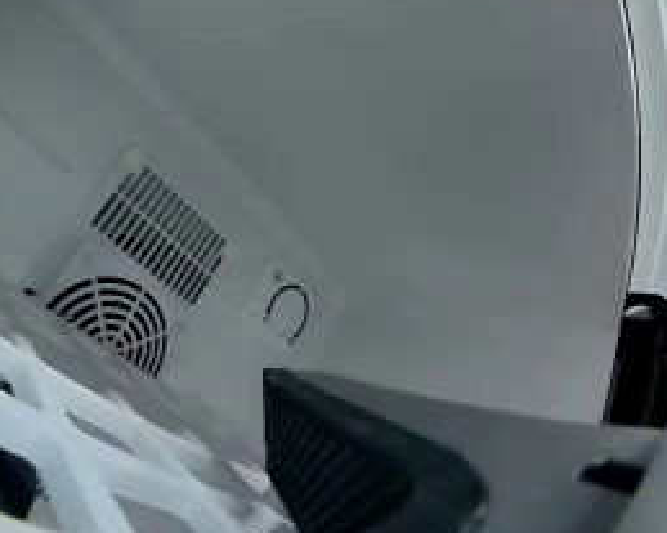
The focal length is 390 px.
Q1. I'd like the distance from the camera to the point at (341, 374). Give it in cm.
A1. 32.0 cm.

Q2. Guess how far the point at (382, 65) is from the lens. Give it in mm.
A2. 136 mm.

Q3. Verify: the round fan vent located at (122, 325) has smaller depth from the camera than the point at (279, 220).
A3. Yep.

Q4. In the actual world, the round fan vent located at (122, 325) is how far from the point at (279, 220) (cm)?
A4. 13.0 cm.

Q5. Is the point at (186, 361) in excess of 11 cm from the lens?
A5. Yep.

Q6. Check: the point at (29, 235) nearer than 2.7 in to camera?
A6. Nope.

